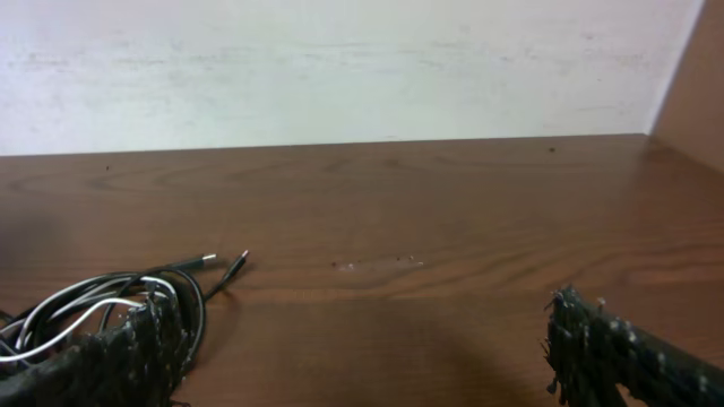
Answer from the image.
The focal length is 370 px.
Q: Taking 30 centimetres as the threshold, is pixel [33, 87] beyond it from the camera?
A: Yes
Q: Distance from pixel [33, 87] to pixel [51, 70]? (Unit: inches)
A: Approx. 1.6 inches
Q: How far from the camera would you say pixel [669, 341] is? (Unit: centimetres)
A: Approx. 26.6 centimetres
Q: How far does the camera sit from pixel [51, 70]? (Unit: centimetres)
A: Approx. 51.8 centimetres
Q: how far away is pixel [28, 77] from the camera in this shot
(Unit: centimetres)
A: Approx. 52.0 centimetres
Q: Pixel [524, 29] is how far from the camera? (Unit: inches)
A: Approx. 20.9 inches
